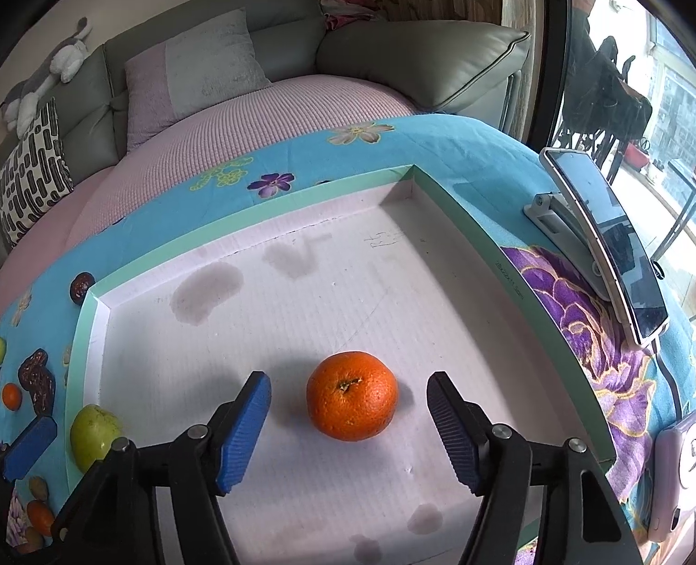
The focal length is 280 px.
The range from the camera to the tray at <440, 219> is 19 cm.
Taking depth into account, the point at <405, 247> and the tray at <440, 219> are 3 cm apart.
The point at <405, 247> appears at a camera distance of 19 cm.
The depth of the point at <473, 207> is 20 cm.
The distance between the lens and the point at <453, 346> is 14 cm.
